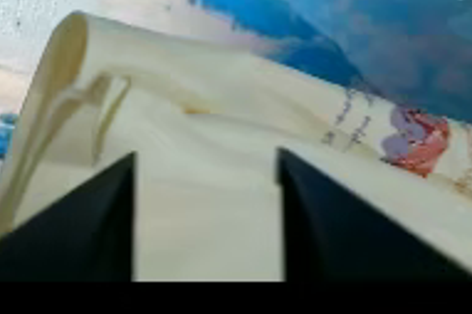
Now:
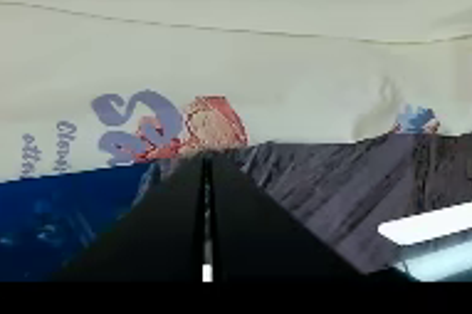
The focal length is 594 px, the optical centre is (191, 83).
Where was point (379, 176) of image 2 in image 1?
out of view
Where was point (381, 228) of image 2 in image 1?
out of view
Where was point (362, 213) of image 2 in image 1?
out of view
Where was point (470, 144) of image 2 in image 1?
out of view
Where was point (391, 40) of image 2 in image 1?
out of view
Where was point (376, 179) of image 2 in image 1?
out of view
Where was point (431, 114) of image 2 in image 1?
out of view
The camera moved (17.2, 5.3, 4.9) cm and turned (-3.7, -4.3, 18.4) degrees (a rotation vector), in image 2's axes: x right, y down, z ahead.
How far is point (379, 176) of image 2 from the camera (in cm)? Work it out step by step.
Same point in image 1: out of view, so can't triangulate
Depth by eye ≈ 41.4 cm
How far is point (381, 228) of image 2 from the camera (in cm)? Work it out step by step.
Same point in image 1: out of view, so can't triangulate
Depth by eye ≈ 42.4 cm
